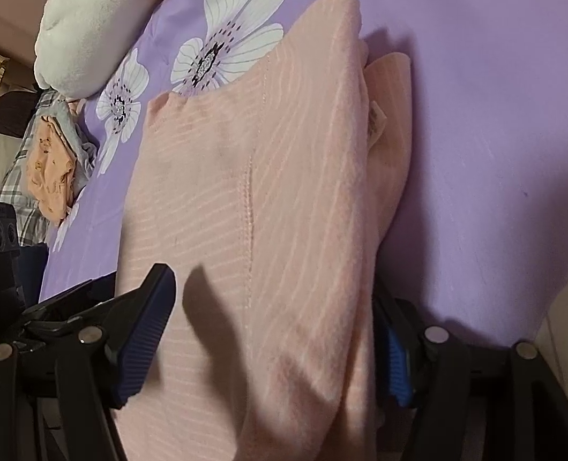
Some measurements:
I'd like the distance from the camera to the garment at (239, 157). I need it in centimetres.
13.8 centimetres

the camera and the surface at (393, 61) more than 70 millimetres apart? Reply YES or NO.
YES

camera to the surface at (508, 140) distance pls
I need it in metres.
0.087 metres

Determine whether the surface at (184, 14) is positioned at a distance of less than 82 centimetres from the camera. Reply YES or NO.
YES

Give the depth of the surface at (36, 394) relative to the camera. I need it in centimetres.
5.9 centimetres

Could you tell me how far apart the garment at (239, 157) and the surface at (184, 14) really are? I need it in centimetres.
35.2 centimetres

